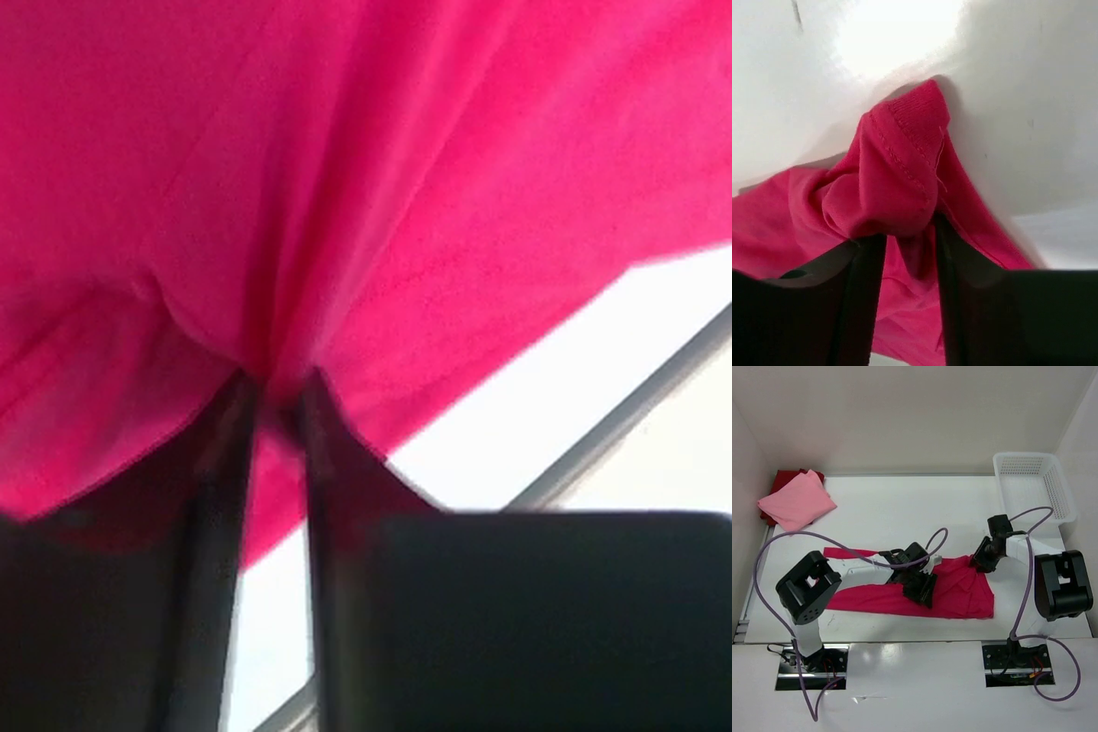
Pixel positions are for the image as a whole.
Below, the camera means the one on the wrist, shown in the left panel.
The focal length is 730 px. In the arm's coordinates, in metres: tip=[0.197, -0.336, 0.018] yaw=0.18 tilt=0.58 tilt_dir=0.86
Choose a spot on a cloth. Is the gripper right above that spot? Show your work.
Cloth: pixel (270, 124)
Going straight down, the gripper lands at: (275, 379)
Gap right in the picture ≈ 0.001 m
Gap up in the picture ≈ 0.052 m
Picture right, in the arm's axes = (cos(yaw), sin(yaw)) = (cos(0.18), sin(0.18)) = (0.984, 0.179)
Picture up, in the arm's axes = (-sin(yaw), cos(yaw)) = (-0.179, 0.984)
Move = gap right * picture right + gap up * picture up = 0.001 * (0.984, 0.179) + 0.052 * (-0.179, 0.984) = (-0.008, 0.051) m
New position = tip + move = (0.197, -0.336) + (-0.008, 0.051) = (0.189, -0.285) m
Distance to move = sqrt((-0.008)^2 + 0.051^2) = 0.052 m
Lined up (within 0.02 m)? 0.052 >= 0.02, so no
